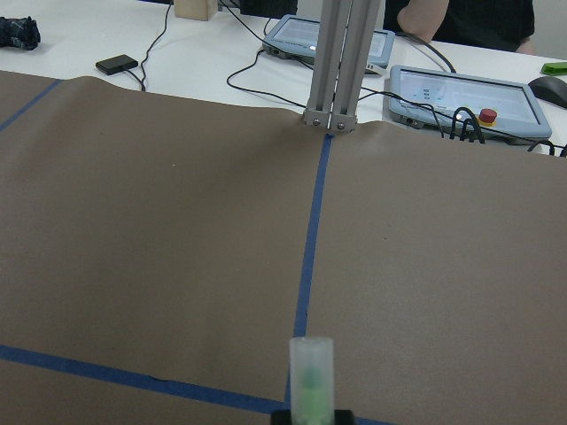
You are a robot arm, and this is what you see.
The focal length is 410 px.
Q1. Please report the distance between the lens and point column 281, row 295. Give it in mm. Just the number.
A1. 361

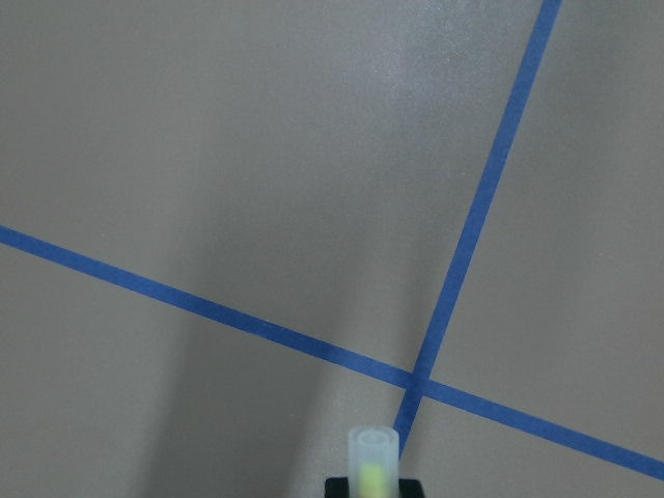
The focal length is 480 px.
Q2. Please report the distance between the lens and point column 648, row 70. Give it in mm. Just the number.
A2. 265

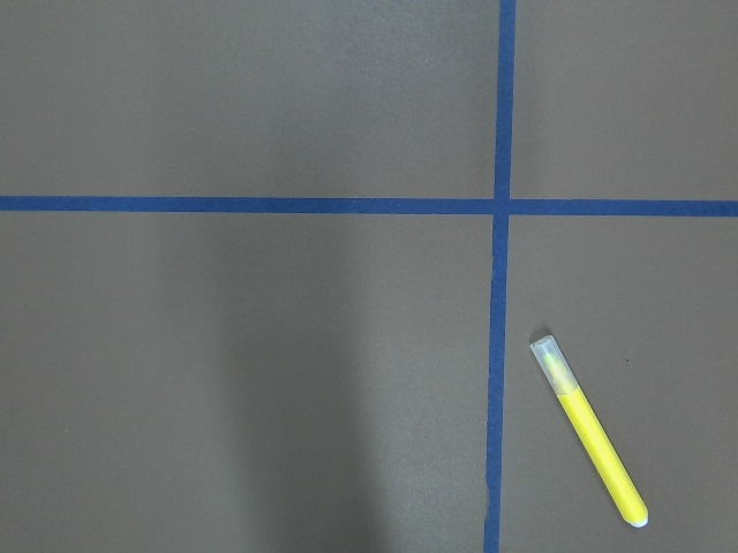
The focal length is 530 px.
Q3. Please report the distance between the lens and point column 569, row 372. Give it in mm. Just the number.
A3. 341

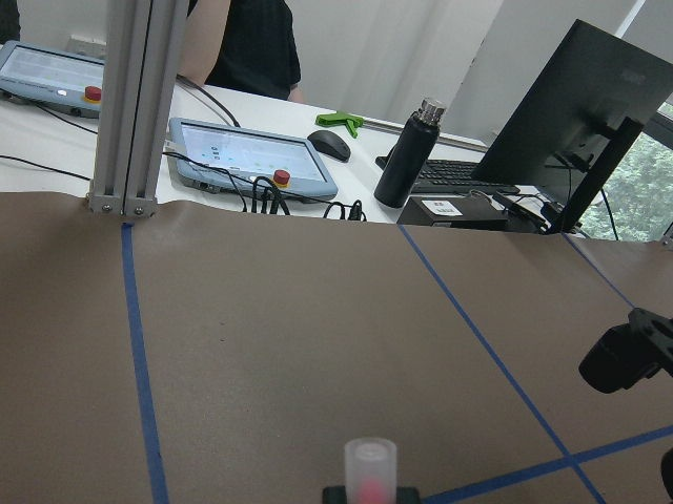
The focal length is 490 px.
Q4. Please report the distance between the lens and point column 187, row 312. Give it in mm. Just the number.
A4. 472

